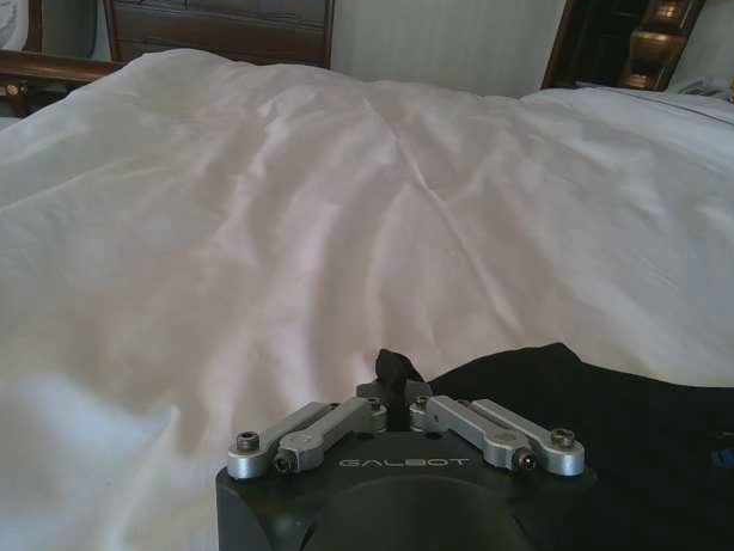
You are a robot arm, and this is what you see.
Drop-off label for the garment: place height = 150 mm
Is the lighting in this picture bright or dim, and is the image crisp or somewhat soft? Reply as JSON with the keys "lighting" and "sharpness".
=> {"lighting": "dim", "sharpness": "somewhat soft"}
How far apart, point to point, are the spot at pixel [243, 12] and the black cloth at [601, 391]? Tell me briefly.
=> I get 2.725m.
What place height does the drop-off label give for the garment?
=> 150 mm
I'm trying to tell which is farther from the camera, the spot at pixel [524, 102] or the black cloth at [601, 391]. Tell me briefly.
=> The spot at pixel [524, 102], it's more distant.
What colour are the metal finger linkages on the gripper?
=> Silver
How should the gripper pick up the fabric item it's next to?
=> Pinch a raised fold and lift gently
